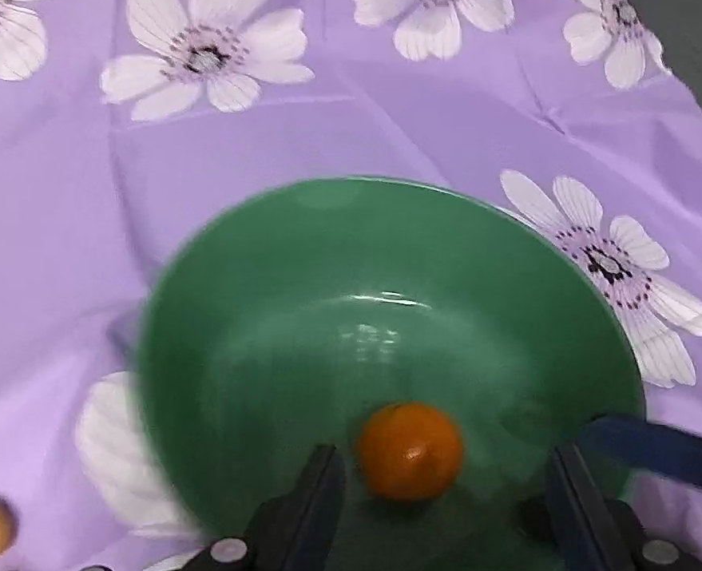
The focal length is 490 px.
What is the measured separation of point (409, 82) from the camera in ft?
1.782

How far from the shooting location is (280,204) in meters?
0.235

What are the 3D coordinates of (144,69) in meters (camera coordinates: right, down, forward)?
(-0.233, -0.233, 0.461)

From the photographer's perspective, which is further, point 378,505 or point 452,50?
point 452,50

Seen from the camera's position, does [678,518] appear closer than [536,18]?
Yes

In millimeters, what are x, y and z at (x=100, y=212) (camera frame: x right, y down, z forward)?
(-176, -53, 306)

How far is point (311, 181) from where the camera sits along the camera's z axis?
240 mm

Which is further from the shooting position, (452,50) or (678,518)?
(452,50)

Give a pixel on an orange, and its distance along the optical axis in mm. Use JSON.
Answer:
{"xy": [410, 463], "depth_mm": 189}

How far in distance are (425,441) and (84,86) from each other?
1.556 feet

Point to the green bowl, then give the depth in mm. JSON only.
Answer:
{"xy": [259, 323], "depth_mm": 251}

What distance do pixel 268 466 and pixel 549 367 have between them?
0.153m

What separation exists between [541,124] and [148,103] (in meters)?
0.454

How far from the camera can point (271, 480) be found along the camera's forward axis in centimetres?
20.6

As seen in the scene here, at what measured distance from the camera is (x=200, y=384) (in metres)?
0.215

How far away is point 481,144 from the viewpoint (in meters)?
0.475

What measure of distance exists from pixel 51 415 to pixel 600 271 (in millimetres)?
383

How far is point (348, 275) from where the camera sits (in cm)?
27.2

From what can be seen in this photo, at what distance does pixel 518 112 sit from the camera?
0.569 metres
